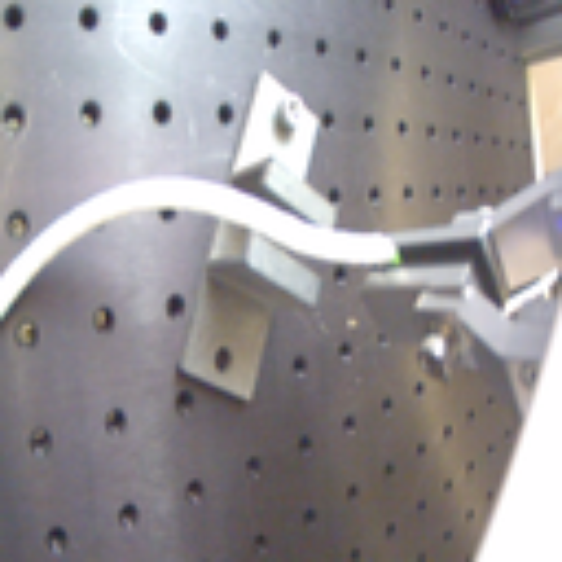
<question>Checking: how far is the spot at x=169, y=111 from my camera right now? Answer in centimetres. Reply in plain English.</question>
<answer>About 15.4 cm.</answer>
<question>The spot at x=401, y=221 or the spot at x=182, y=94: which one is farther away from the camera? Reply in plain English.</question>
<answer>the spot at x=401, y=221</answer>
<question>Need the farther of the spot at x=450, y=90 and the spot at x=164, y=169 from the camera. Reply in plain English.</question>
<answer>I'd go with the spot at x=450, y=90.</answer>
